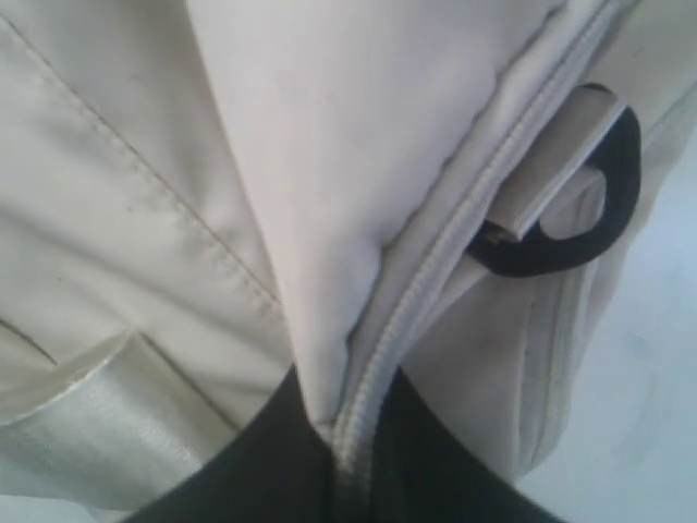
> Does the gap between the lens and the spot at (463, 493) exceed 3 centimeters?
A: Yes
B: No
A
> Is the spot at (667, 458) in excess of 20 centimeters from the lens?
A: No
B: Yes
B
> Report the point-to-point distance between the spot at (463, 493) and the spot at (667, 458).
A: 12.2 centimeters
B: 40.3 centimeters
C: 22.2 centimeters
B
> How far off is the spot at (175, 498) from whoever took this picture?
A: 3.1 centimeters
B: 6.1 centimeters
B
